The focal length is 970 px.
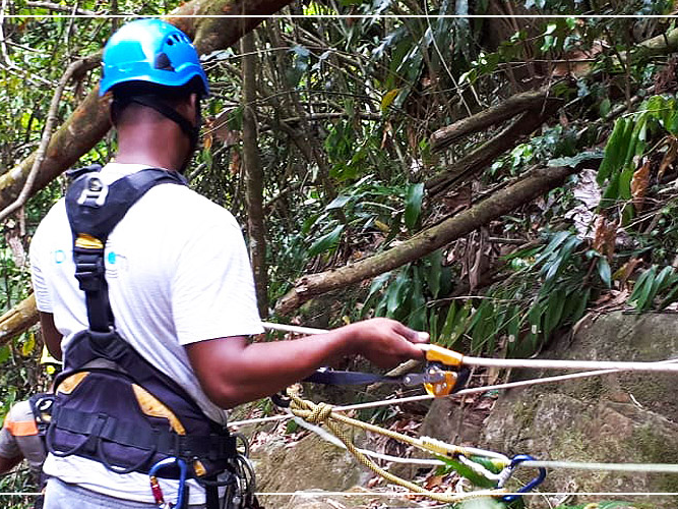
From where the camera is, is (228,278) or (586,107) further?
(586,107)

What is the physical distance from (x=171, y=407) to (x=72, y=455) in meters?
0.16

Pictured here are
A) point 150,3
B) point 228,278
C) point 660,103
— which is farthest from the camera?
point 150,3

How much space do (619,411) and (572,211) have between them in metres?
0.62

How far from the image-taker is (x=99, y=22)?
3.77 metres

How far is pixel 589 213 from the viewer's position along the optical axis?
2795 millimetres

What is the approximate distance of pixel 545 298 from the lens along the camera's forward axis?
110 inches

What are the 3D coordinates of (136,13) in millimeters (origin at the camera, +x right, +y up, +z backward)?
(-790, 939, -3745)

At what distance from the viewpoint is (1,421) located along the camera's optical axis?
3.91 m

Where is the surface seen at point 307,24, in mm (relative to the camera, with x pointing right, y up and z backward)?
(-128, 925, -3901)

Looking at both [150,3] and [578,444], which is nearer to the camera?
[578,444]

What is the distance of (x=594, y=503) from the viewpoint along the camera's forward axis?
7.56 feet

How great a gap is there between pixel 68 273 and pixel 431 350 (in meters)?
0.51

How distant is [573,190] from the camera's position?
2.82 m

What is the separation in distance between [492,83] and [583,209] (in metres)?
0.97

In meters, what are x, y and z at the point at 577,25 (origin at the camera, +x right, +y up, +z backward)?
(0.72, 0.69, -2.98)

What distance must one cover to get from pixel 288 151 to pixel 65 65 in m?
0.94

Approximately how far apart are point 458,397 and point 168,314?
1.92m

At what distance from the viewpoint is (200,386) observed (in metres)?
1.26

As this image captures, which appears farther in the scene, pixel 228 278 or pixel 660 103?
pixel 660 103

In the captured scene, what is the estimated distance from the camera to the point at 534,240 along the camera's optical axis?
309cm

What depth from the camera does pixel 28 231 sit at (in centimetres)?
387

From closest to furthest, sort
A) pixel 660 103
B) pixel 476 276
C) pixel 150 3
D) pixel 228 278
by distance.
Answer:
1. pixel 228 278
2. pixel 660 103
3. pixel 476 276
4. pixel 150 3
